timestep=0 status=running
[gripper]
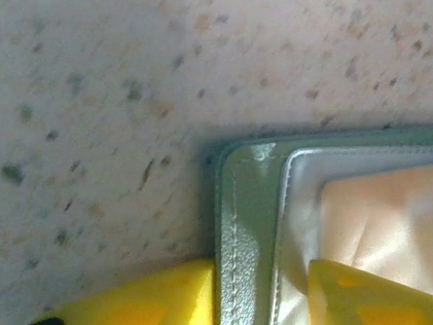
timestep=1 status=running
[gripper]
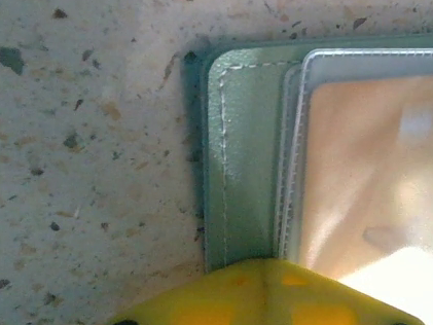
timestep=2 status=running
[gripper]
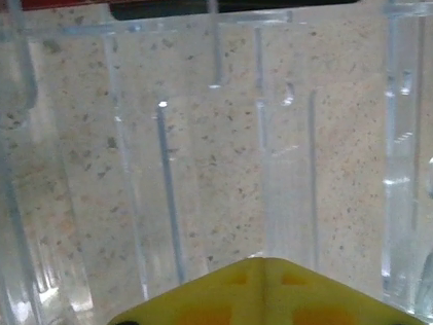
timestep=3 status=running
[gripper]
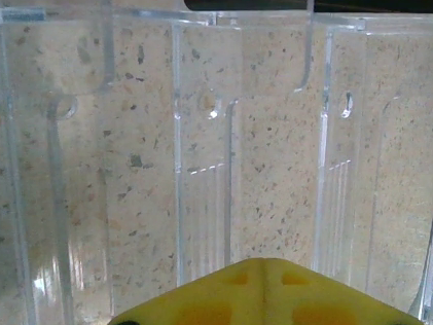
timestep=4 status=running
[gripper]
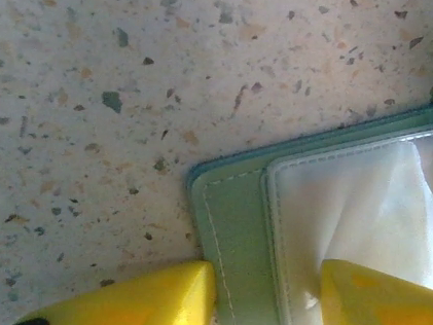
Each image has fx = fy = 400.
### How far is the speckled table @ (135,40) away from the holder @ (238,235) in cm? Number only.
4.8

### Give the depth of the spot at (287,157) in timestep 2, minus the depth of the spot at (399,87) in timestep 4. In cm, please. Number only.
9.9

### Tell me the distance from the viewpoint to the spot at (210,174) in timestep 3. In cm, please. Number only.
13.5

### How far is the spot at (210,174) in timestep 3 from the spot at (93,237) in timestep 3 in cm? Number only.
4.3

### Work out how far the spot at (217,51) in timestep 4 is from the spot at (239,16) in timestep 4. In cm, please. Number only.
0.8

